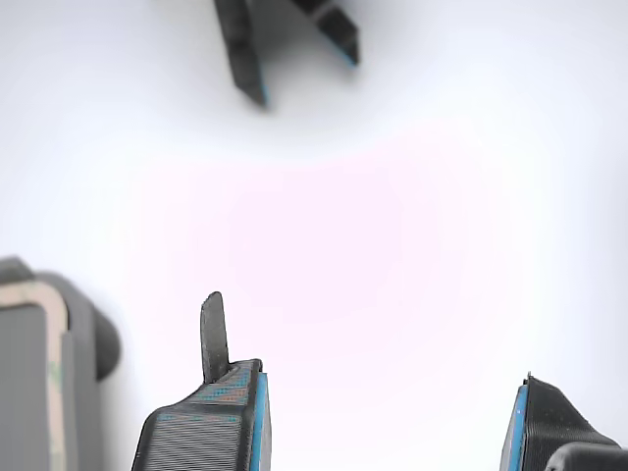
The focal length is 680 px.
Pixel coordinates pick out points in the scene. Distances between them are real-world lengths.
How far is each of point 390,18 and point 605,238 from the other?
7.97 inches

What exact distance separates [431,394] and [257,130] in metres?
0.185

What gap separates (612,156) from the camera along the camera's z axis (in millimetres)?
377

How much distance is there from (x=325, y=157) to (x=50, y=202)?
17.2 cm

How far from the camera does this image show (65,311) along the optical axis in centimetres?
29.7

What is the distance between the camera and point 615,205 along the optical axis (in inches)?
14.33

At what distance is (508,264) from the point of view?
35.4 centimetres

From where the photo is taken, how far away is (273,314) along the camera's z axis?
350mm

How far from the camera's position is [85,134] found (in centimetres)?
40.6

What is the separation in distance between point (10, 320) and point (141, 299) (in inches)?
3.20

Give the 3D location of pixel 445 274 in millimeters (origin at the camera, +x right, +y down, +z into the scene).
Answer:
(64, 12, 354)

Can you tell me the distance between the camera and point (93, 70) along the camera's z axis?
16.87 inches

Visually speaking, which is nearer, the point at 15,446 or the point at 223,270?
the point at 15,446

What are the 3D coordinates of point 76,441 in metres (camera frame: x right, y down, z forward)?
(-0.106, 0.081, 0.259)

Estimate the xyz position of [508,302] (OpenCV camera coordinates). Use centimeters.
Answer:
(9.7, 2.7, 34.5)

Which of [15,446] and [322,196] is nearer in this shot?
[15,446]

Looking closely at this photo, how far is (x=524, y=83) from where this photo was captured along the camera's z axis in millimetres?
401

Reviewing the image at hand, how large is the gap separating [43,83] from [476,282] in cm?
32.1

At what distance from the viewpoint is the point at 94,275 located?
36.6cm

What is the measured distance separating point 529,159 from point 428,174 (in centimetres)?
6.2
